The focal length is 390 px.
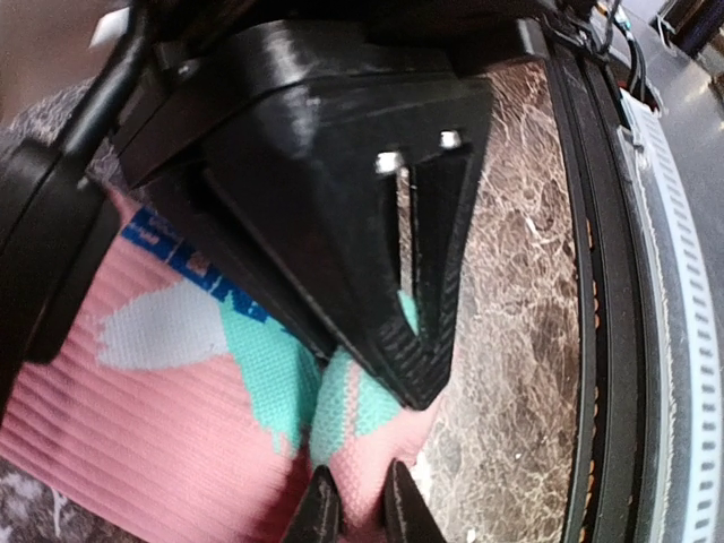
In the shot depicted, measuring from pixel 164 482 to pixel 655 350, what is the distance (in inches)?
8.44

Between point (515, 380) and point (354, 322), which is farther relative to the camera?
point (515, 380)

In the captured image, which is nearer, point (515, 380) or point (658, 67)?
point (515, 380)

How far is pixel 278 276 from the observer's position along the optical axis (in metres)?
0.08

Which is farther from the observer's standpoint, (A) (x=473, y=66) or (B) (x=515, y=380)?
(B) (x=515, y=380)

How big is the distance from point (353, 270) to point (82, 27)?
0.26m

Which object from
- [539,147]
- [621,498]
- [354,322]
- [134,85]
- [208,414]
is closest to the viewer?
[134,85]

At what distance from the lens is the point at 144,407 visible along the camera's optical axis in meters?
0.09

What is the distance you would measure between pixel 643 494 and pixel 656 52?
53.6cm

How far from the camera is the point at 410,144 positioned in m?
0.06

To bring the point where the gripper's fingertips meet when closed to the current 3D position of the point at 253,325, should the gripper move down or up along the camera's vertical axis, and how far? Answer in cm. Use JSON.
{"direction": "up", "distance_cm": 3.8}

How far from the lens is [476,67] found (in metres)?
0.07

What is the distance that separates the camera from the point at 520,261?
15.7 centimetres

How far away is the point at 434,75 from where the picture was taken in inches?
2.49

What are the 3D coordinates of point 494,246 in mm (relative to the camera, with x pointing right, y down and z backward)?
(60, -12, -157)

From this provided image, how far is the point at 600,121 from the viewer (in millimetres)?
228

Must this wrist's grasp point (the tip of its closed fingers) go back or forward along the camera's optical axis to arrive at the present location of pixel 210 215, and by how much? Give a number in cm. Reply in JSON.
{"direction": "back", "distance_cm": 2.0}

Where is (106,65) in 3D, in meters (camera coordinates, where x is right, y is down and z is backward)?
(-0.038, -0.032, -0.045)

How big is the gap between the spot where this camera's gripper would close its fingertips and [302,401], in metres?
0.03

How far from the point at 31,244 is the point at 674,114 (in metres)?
0.45

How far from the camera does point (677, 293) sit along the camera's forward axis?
0.17m

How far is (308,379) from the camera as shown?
3.91 inches

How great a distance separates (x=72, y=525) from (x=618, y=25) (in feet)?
1.82

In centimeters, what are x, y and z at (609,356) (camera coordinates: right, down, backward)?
(11.7, 3.8, -14.8)

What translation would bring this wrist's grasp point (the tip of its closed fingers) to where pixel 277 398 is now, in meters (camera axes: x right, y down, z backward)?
(-0.022, -0.019, -0.006)

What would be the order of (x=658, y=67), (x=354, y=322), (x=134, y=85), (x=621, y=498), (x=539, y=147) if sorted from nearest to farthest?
(x=134, y=85), (x=354, y=322), (x=621, y=498), (x=539, y=147), (x=658, y=67)

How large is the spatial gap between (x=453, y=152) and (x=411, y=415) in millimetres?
61
